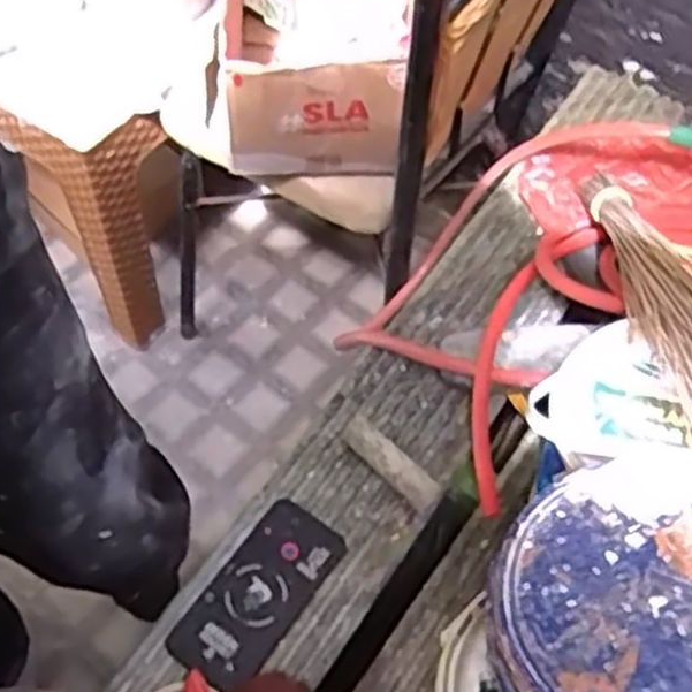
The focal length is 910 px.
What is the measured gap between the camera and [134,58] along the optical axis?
1.372m

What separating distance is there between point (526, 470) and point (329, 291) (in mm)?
797

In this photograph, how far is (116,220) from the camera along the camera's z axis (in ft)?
4.327

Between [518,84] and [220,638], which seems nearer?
[220,638]

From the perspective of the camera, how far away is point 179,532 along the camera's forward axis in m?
0.977

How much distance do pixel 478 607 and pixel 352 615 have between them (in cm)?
22.3

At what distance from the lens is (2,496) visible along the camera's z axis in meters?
0.666

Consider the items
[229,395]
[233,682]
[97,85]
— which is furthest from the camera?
[229,395]

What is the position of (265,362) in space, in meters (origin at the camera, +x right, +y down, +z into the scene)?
(-0.137, 0.027, 1.544)

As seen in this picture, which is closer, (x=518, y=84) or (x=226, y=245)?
(x=518, y=84)

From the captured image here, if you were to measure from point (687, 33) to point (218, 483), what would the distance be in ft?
2.977

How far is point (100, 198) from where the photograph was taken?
126.5cm

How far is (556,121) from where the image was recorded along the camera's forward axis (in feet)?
3.687

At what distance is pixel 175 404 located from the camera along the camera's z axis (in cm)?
149.1

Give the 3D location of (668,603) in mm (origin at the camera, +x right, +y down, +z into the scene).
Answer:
(146, 117, 424)

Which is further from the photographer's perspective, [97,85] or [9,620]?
[97,85]

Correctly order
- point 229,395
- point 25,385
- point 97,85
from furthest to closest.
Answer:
point 229,395, point 97,85, point 25,385

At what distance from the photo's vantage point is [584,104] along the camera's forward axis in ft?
3.721

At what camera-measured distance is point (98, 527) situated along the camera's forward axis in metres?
0.770

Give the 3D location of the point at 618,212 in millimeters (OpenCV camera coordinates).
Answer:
(268, -131, 901)

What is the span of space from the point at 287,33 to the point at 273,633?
77.1 centimetres

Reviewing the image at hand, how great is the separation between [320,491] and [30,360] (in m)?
0.330

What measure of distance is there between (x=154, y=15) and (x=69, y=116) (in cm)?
20.2
